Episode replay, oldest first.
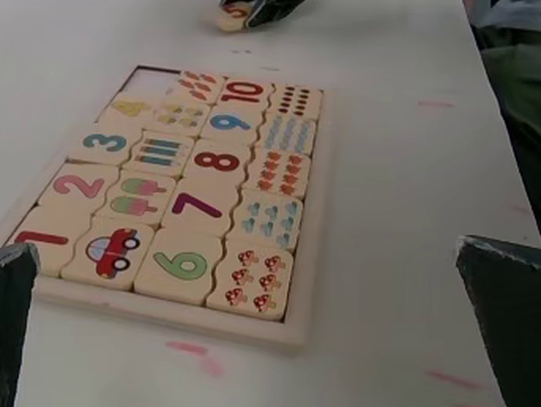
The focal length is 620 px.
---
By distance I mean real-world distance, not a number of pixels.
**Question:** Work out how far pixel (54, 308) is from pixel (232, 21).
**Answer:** 0.278 m

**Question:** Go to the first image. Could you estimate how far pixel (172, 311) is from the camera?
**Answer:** 0.217 m

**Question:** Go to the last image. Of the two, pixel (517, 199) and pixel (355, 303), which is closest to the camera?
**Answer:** Pixel (355, 303)

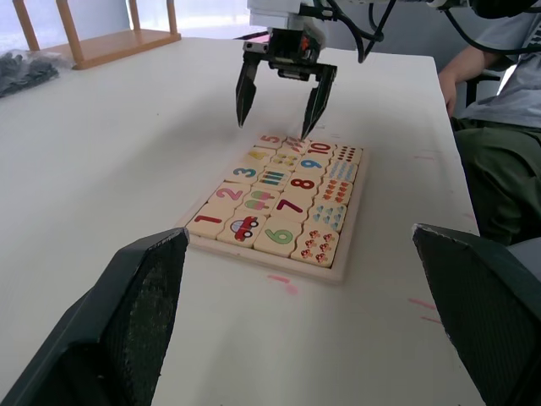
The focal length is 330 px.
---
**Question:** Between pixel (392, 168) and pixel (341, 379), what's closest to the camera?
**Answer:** Pixel (341, 379)

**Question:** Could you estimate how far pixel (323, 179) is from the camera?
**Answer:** 0.307 m

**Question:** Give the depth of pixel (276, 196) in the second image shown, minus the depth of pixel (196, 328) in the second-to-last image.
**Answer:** 0.068 m

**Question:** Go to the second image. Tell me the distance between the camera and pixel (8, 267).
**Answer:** 0.214 m

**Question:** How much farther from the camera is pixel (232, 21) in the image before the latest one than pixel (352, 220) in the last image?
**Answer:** 0.170 m

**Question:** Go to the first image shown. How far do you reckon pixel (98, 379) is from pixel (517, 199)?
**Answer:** 0.211 m

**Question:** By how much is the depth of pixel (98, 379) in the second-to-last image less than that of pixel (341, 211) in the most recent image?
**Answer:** 0.076 m

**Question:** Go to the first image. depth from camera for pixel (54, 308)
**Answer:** 0.212 m

